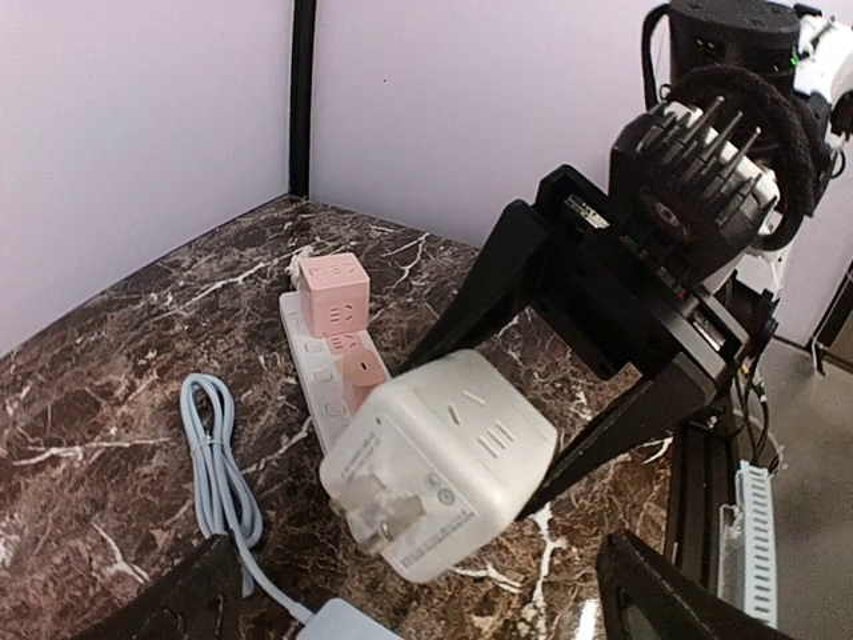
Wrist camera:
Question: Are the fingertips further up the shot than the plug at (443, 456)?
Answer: No.

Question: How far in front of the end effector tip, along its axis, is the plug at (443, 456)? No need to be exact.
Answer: 3 cm.

